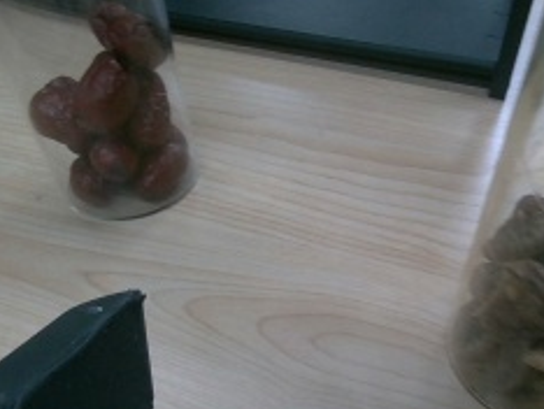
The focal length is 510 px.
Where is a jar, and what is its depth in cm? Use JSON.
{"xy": [80, 47], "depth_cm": 17.6}
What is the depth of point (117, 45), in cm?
18.1
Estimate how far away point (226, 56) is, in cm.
32.5
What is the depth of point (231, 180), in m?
0.244
